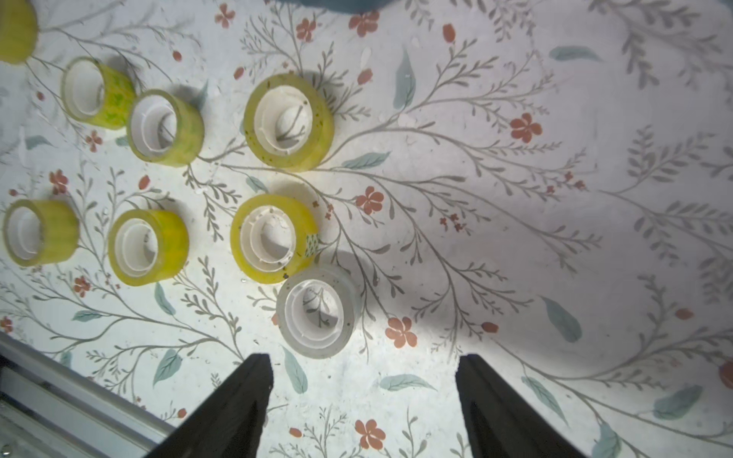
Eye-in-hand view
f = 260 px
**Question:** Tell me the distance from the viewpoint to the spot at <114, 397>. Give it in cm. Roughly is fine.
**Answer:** 20 cm

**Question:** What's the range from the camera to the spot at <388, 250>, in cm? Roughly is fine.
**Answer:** 15 cm

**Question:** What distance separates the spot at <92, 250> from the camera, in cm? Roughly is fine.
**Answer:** 20 cm

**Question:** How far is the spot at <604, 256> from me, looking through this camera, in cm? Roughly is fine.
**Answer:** 13 cm

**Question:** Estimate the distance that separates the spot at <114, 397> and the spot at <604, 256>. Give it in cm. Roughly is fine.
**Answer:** 34 cm

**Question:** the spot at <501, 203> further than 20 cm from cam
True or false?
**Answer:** False

